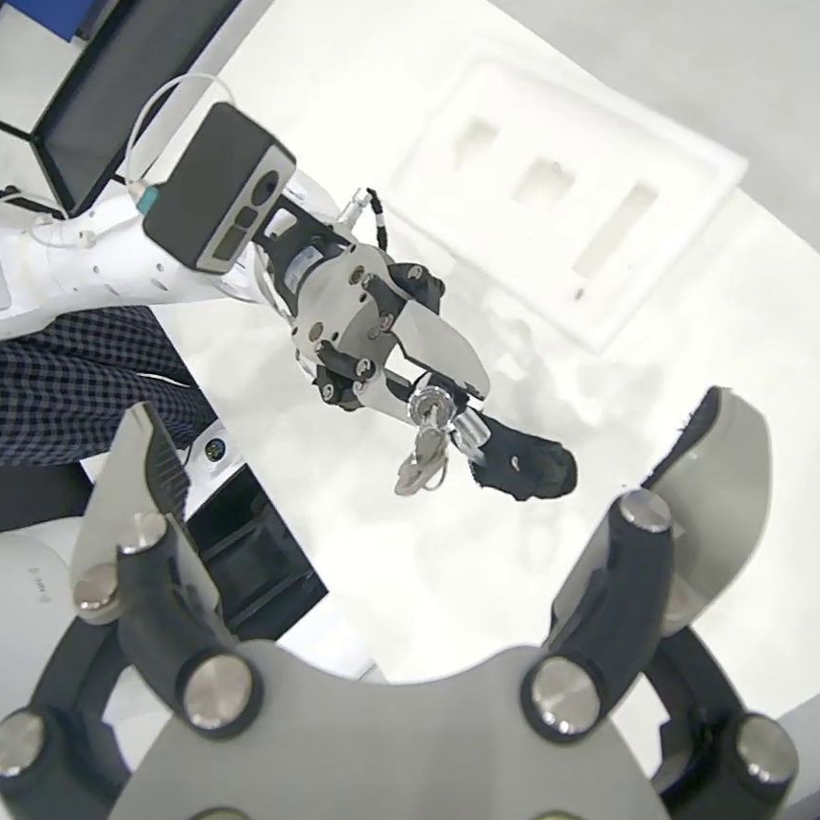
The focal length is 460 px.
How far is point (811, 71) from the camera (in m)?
0.859
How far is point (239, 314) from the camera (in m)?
0.621
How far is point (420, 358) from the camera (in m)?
0.201
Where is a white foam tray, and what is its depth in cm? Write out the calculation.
Position in the image: (569, 192)
Opposite edges: (493, 279), (619, 94)
Span in pixels = √((619 - 493)² + (279 - 94)²) = 224 px
Real span ≈ 21.3 cm
Distance = focal length · real span / span in pixels = 460 · 21.3 / 224 = 43.7 cm
